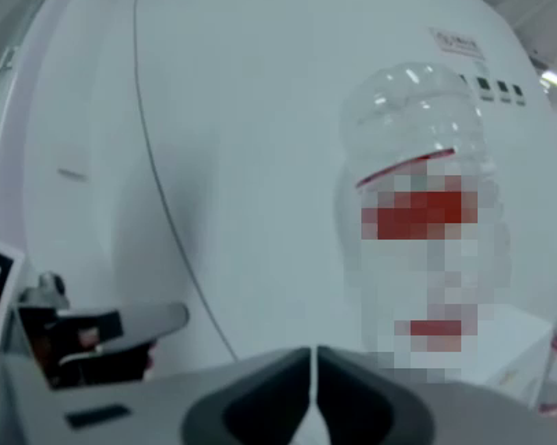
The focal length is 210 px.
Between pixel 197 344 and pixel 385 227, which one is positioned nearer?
pixel 385 227

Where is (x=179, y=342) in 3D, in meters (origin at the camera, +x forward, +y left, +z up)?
(0.441, 0.252, -0.286)

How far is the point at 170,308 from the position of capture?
0.588 feet

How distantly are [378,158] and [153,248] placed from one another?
496 millimetres

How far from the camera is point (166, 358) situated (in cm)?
44.6

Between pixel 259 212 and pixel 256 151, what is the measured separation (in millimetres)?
141

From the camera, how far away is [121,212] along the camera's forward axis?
1.530 feet

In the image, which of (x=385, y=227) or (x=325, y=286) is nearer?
(x=385, y=227)

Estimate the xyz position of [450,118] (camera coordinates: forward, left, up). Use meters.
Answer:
(0.206, -0.219, 0.147)

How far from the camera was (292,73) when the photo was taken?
1.564 feet

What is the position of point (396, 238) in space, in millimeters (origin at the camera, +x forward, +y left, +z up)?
(269, -171, -21)

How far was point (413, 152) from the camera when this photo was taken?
226mm

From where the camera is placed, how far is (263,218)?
0.459 m

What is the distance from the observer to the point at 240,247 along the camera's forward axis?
45.6 centimetres

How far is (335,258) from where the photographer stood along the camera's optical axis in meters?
0.450

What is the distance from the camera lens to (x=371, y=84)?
259 millimetres

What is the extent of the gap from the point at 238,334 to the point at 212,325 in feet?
0.214

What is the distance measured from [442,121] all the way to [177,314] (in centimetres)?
37.6

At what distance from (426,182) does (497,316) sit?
30.2 cm

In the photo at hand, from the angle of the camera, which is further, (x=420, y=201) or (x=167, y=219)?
(x=167, y=219)

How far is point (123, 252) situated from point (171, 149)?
0.273 m
